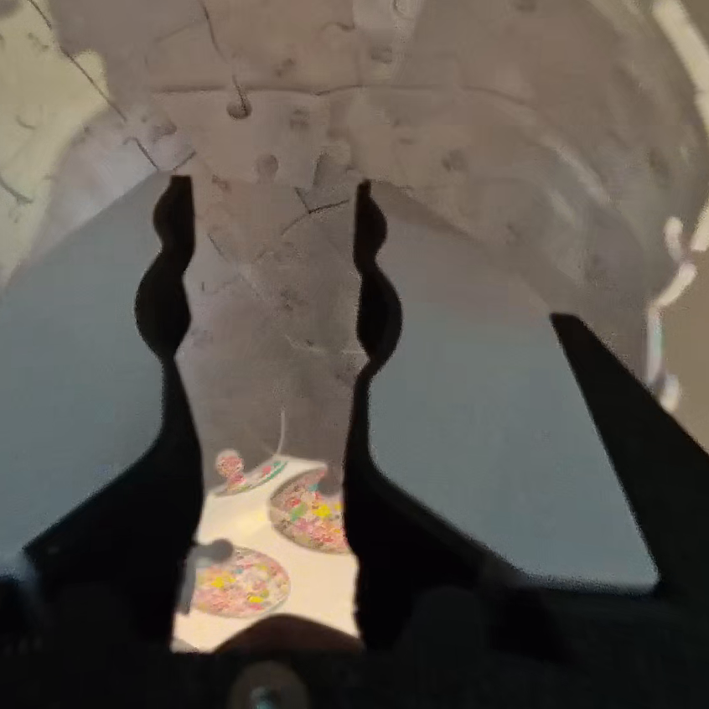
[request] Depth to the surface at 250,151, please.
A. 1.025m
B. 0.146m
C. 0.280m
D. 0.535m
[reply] B. 0.146m
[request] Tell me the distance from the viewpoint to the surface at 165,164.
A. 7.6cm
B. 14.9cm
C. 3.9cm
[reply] B. 14.9cm
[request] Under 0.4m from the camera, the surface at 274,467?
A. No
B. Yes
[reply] B. Yes
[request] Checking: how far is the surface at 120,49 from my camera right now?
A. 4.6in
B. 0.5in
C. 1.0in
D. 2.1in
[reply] A. 4.6in
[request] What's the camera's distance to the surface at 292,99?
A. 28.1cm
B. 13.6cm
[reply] B. 13.6cm
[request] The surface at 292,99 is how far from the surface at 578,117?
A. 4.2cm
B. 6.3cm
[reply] B. 6.3cm
